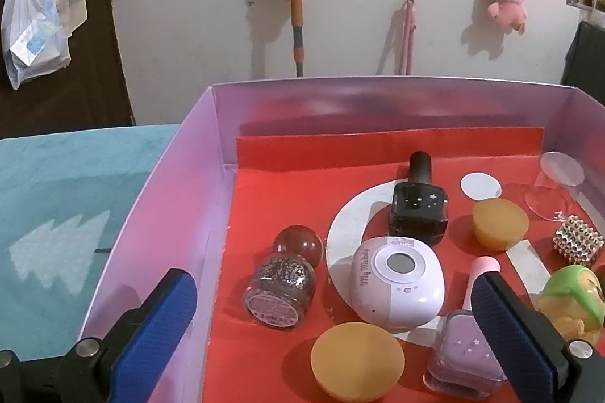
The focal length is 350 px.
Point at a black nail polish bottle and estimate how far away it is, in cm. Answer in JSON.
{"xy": [418, 214], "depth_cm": 19.3}
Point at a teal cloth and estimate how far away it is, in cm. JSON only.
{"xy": [61, 193], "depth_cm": 23.5}
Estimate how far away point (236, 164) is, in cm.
25.6
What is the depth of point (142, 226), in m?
0.126
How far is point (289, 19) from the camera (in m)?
1.090
